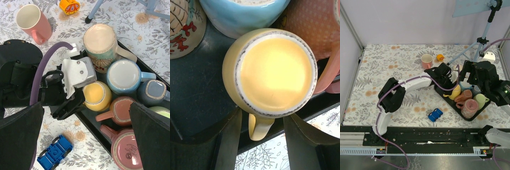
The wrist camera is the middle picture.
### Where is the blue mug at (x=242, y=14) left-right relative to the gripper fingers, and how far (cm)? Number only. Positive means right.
-1.4

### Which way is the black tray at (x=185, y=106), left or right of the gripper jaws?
left

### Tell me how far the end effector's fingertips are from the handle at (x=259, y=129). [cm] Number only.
2.4

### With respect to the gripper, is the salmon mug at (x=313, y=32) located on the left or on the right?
right

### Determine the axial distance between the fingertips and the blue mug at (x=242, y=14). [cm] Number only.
2.6

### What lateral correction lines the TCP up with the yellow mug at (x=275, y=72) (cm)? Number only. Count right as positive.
0.9

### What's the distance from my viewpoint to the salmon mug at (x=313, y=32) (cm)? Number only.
12.2

